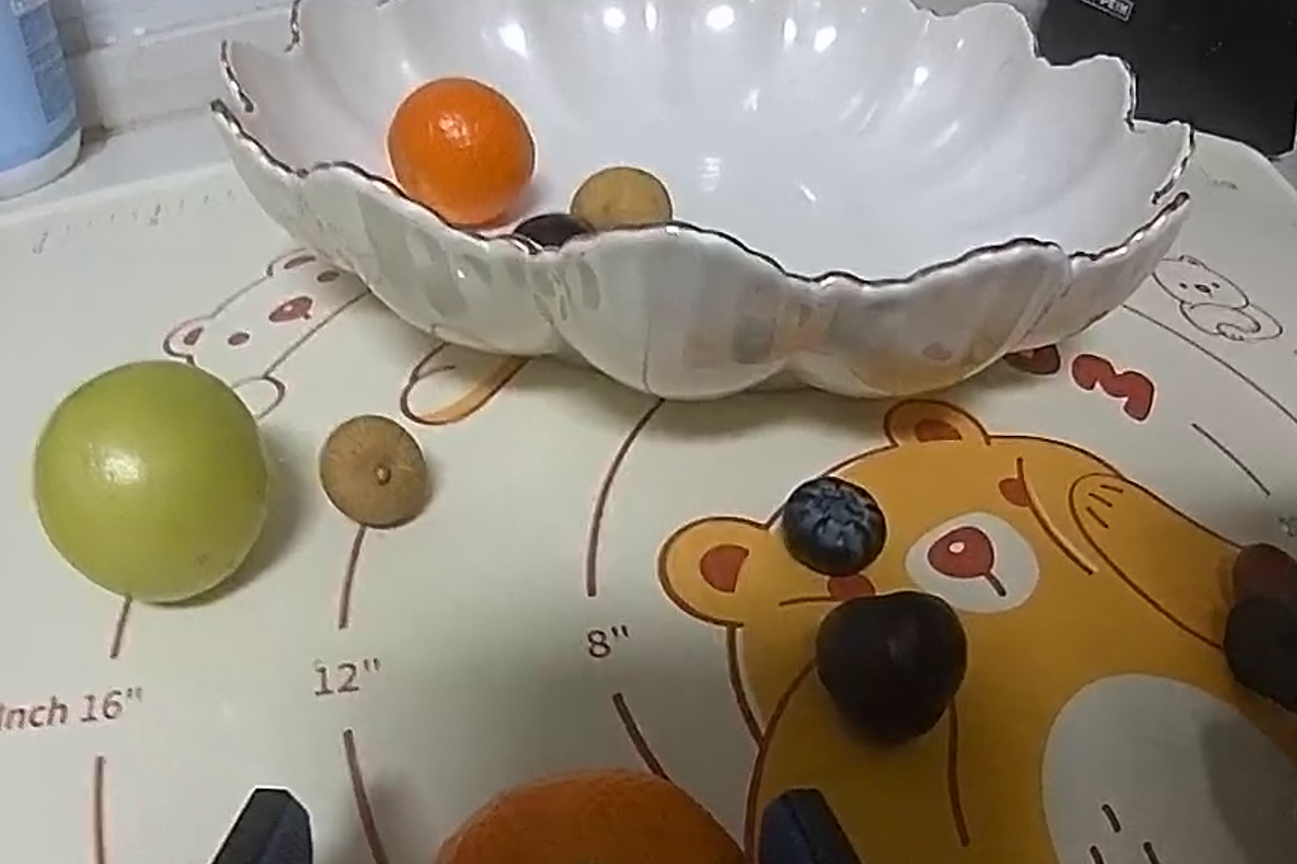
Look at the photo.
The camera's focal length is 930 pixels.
If a depth image from this camera shows near things brighter, would the dark cherry seen at (892,668) appear darker than the tan longan seen at (620,201)? Answer: no
Sweeping a sheet leftward across the whole view, which ends up covered first: the tan longan seen at (620,201) or the green fruit seen at (151,480)? Answer: the tan longan
Flicking between left and right images of a stereo camera here, which would appear to jump more: the green fruit seen at (151,480) or the small mandarin seen at (462,148)? Answer: the green fruit
If I want to set a napkin beside the small mandarin seen at (462,148) on the side facing the green fruit seen at (151,480), which side of the small mandarin seen at (462,148) is that in the image, left or right? Answer: left
Raising the minimum range of a depth filter until one of the small mandarin seen at (462,148) or the green fruit seen at (151,480) is dropped, which goes first? Answer: the green fruit
Suppose the green fruit seen at (151,480) and the blueberry seen at (837,520) traded containers that were each made to measure. Which would end up not fitting, the green fruit seen at (151,480) or the blueberry seen at (837,520)? Answer: the green fruit
